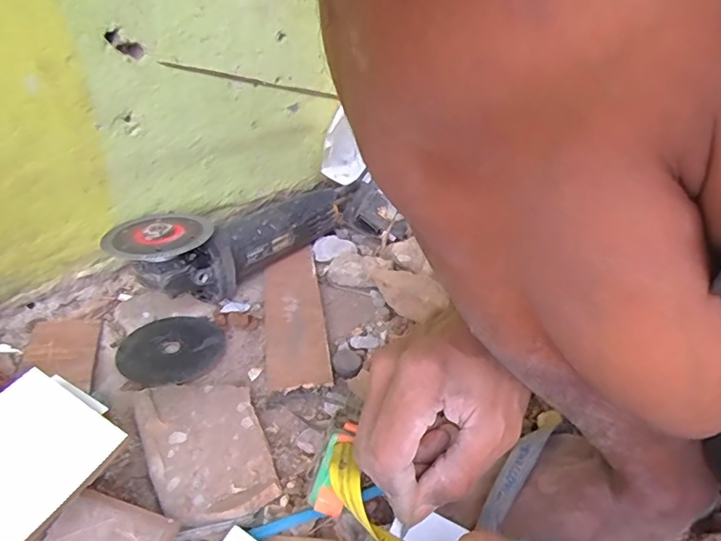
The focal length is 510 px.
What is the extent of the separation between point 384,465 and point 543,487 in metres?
0.17

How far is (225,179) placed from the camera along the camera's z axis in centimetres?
59.4

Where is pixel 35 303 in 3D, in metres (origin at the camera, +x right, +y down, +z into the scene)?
(-0.324, 0.033, 0.509)

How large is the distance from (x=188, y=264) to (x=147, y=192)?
0.337ft

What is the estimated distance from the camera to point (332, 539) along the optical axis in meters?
0.36

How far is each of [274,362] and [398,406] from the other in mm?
261

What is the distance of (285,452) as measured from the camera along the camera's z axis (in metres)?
0.42

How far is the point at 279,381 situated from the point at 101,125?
0.929 feet

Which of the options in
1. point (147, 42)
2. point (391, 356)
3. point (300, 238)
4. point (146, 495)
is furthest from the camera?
point (300, 238)

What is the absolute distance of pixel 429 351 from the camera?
0.804 ft

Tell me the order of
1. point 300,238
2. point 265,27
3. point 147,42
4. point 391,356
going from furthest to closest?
point 300,238 → point 265,27 → point 147,42 → point 391,356

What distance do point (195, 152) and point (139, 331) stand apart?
19.6 centimetres

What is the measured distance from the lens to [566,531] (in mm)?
327

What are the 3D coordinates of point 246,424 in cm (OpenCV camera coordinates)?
(-9.3, 12.7, 41.9)

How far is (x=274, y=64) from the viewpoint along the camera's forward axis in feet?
1.84

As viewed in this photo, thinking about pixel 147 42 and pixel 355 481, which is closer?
pixel 355 481

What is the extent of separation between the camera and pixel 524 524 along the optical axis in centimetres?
33.4

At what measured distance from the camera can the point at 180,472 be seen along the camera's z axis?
383mm

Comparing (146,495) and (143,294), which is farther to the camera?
(143,294)

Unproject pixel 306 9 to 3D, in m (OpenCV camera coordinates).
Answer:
(-0.058, -0.279, 0.553)

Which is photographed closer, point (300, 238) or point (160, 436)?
point (160, 436)

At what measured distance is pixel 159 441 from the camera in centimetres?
39.3

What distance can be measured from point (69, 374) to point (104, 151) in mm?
207
